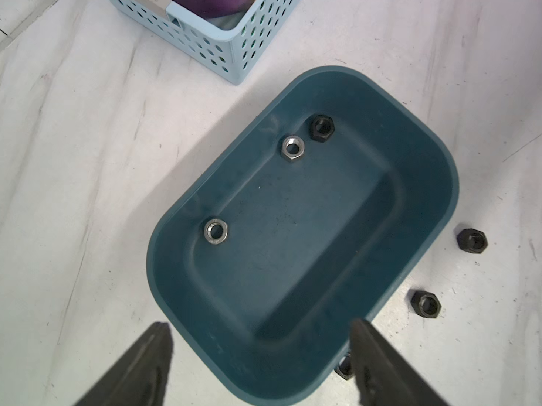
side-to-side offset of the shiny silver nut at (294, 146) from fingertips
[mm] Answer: Roughly 48 mm to the right for the shiny silver nut at (294, 146).
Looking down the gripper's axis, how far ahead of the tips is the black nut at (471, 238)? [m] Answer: Around 0.136 m to go.
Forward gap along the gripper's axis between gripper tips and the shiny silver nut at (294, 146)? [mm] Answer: That'd be 193 mm.
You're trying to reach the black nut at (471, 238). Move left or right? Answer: I'm going with right.
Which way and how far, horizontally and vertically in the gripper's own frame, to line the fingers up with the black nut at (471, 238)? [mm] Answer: To center the black nut at (471, 238) on the tool axis, the gripper moves 219 mm to the right and 64 mm down.
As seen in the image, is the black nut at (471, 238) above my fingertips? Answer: Yes.
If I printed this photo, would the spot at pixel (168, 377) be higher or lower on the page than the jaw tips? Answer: The spot at pixel (168, 377) is lower in the photo.
